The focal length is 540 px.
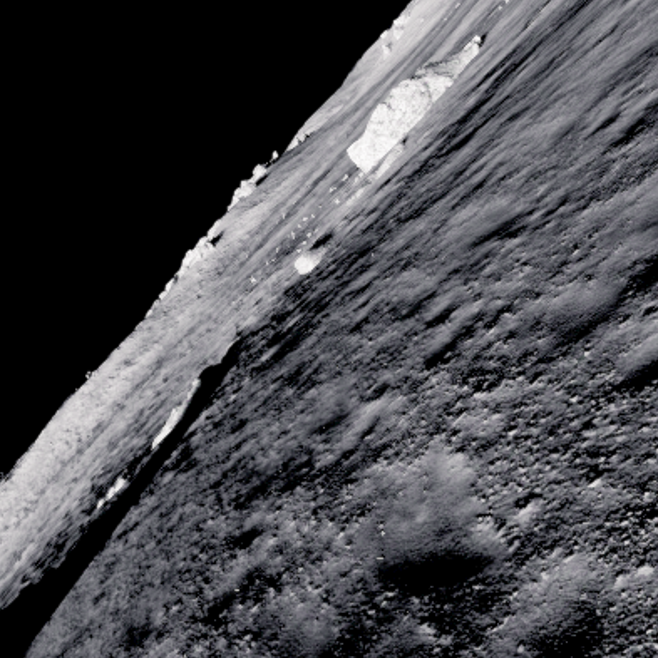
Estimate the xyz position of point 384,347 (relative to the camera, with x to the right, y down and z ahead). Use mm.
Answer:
(899, 248, 9123)

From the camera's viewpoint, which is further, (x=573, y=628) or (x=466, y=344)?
(x=466, y=344)

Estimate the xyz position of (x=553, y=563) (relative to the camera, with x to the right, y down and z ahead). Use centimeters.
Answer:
(145, 149, 382)

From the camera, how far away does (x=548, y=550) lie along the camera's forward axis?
154 inches

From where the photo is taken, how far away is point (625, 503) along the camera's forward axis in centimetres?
369

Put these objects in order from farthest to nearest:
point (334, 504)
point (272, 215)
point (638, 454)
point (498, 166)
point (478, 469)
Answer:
point (272, 215)
point (498, 166)
point (334, 504)
point (478, 469)
point (638, 454)

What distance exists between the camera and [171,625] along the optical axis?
25.4 ft

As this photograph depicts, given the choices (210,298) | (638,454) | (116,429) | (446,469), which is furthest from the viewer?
(210,298)

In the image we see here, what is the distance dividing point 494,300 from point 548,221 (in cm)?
149

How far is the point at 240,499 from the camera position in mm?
9270

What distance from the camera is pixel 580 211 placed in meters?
6.93

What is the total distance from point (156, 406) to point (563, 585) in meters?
36.9

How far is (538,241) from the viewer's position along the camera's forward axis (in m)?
7.29

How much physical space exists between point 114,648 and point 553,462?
7658mm

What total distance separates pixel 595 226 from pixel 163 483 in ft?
42.4

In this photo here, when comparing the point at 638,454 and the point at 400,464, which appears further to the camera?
the point at 400,464

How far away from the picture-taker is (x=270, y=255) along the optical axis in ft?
147

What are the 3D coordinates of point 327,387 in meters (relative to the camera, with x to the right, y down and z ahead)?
(-0.06, 1.00, 9.98)

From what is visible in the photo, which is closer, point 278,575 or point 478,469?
point 478,469

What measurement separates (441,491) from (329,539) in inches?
62.8

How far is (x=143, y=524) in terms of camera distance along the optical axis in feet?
43.8

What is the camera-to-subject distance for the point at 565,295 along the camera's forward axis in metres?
5.87

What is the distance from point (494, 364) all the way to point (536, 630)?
2891 mm
